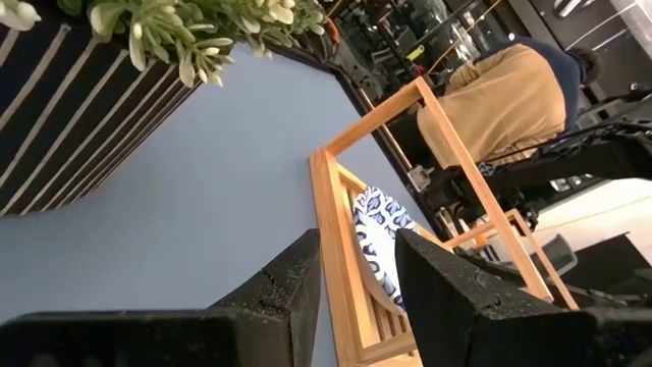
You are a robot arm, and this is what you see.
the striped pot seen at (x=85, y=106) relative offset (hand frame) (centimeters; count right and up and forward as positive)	[-9, 4, 2]
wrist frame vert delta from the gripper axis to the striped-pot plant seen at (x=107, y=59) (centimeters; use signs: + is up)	6
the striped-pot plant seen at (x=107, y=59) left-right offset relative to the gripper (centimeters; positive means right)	-8
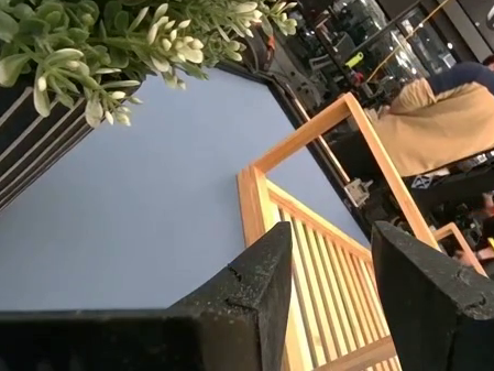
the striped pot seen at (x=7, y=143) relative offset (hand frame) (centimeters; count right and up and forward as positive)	[-11, 2, 2]
